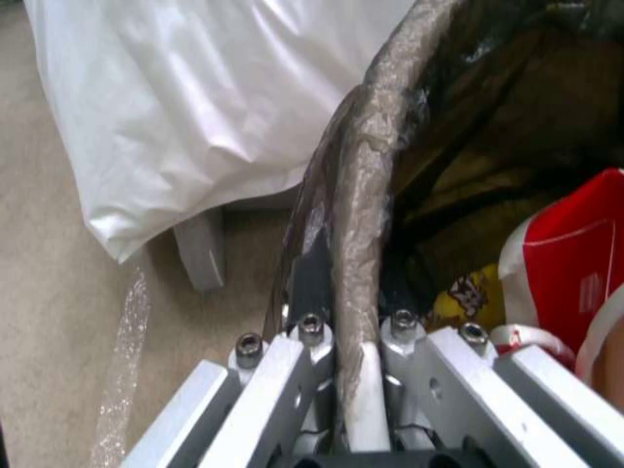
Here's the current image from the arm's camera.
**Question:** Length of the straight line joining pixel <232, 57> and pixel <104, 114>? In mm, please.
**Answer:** 132

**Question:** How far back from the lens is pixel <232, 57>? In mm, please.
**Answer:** 298

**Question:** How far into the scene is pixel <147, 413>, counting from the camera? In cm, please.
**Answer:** 48.4

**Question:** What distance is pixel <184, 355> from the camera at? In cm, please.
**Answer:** 52.7

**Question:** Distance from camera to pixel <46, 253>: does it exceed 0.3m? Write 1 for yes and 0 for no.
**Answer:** 1

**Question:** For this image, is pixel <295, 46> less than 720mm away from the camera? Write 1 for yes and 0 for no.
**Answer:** 1

